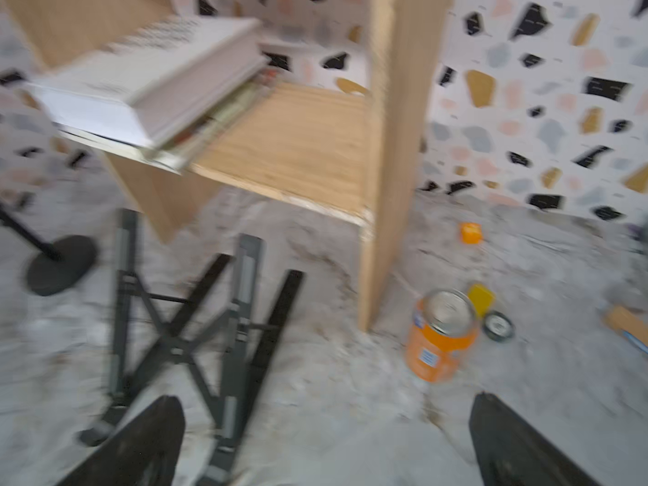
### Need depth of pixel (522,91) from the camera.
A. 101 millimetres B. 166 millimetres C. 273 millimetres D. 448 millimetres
D

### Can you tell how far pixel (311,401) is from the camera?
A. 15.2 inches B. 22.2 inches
A

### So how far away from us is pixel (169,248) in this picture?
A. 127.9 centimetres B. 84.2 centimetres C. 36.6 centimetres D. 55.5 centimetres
D

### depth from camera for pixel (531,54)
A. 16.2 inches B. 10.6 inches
A

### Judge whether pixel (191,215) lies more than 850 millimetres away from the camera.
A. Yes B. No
B

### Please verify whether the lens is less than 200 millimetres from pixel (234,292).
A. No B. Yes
A

